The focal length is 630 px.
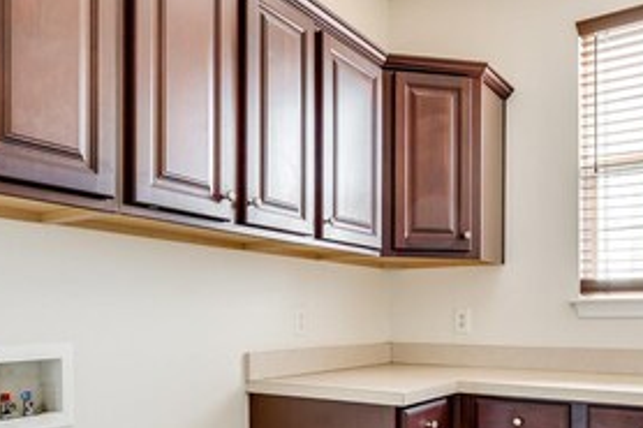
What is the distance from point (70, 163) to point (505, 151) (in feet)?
6.73

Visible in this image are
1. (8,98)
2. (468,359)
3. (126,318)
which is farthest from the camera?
(468,359)

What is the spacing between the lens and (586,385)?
2.07 meters

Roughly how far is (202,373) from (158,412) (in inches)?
8.8

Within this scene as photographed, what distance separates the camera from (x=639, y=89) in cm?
265

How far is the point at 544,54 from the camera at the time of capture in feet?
9.44

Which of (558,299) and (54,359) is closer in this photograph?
(54,359)

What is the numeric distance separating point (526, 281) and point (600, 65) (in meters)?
0.95

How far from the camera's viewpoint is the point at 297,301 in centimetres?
256

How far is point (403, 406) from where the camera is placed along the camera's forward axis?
1.93 m

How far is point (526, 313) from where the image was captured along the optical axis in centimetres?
273

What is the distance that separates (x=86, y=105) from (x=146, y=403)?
0.92m

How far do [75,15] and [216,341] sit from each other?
1131 millimetres

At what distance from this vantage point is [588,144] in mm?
2723

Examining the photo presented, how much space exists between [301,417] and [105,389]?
2.27 ft

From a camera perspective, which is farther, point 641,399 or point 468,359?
point 468,359

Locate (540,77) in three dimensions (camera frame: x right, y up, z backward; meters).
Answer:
(0.97, 0.58, -2.88)

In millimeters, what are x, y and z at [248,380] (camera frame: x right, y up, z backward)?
(-268, -627, -2275)

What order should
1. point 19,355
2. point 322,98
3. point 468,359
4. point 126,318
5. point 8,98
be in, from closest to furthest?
1. point 8,98
2. point 19,355
3. point 126,318
4. point 322,98
5. point 468,359

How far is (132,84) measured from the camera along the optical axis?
1.61 meters

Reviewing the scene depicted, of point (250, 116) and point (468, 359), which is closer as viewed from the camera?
point (250, 116)

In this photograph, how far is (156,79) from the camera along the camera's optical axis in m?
1.67

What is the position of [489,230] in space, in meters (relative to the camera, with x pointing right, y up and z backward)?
(0.73, -0.09, -2.73)
